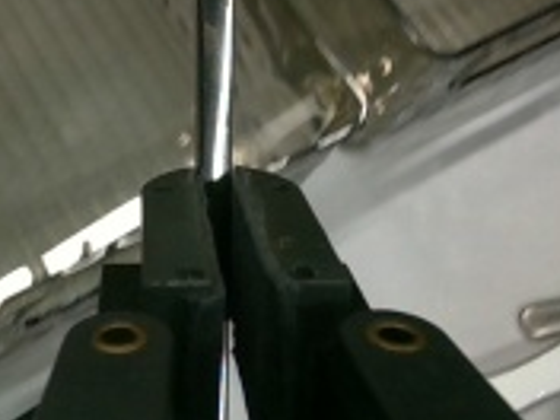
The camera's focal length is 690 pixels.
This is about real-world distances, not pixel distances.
Measured point to point, the point at (421, 84) and the point at (119, 182) are 0.116m apart.
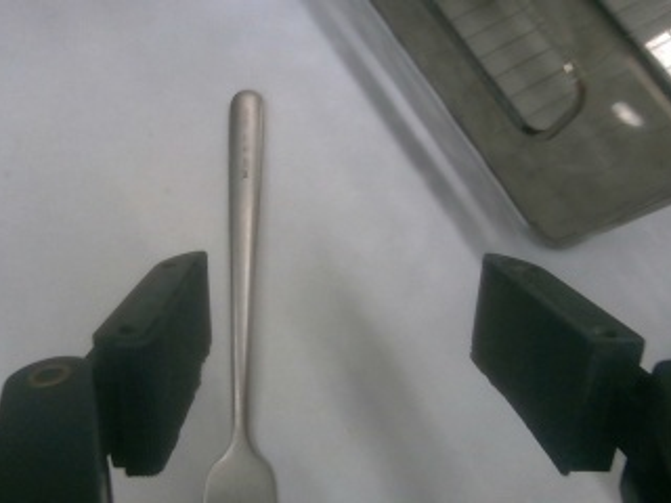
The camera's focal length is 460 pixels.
Measured point to point, the point at (579, 74) and the fork at (244, 260) are 0.115m apart.
